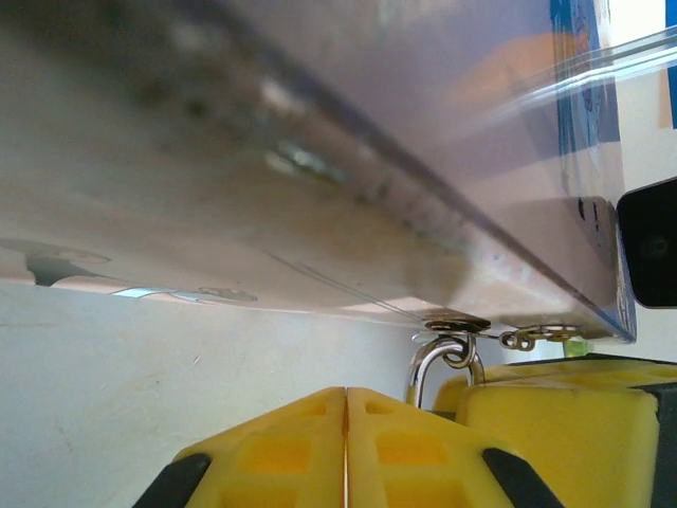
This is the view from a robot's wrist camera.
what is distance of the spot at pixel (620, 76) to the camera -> The camera is separated from the spot at pixel (620, 76) by 0.632 m.
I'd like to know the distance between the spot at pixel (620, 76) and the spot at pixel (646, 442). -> distance from the spot at pixel (620, 76) to the spot at pixel (646, 442) is roughly 0.736 m
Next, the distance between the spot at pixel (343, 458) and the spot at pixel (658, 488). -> Going straight from the spot at pixel (343, 458) to the spot at pixel (658, 488) covers 0.062 m.
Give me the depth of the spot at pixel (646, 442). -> The spot at pixel (646, 442) sits 0.078 m from the camera.
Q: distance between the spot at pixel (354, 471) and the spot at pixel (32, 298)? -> Straight-line distance, the spot at pixel (354, 471) to the spot at pixel (32, 298): 0.068 m.
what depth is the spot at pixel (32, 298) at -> Relative to the camera, the spot at pixel (32, 298) sits at a depth of 0.079 m.
